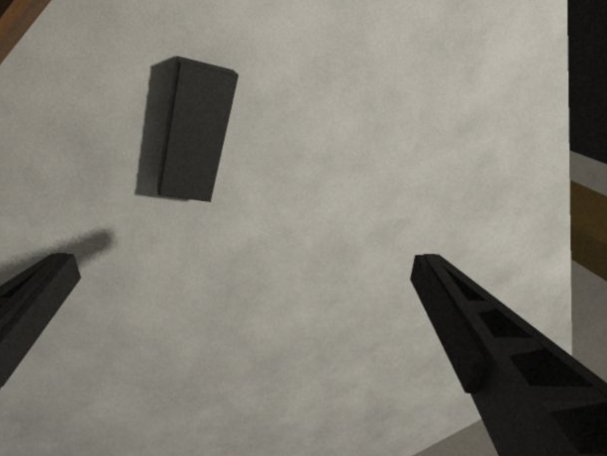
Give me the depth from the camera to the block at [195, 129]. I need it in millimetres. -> 184 mm
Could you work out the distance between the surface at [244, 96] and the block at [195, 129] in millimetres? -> 33 mm
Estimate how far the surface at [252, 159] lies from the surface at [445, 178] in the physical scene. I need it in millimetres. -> 132 mm
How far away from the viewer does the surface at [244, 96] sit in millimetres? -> 201 mm
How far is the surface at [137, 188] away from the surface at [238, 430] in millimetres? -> 239 mm
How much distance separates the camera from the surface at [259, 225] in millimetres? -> 243 mm
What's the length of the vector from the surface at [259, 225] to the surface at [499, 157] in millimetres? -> 166 mm
